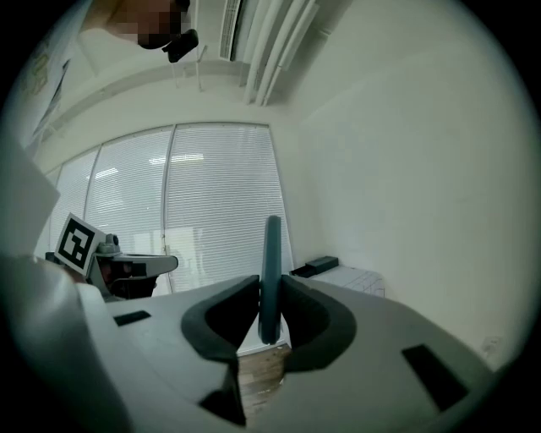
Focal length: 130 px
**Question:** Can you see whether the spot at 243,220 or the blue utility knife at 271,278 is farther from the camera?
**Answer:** The spot at 243,220 is further away.

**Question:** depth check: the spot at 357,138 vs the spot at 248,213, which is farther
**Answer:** The spot at 248,213, it's more distant.

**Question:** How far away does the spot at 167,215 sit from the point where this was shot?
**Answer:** Depth: 35.1 in.

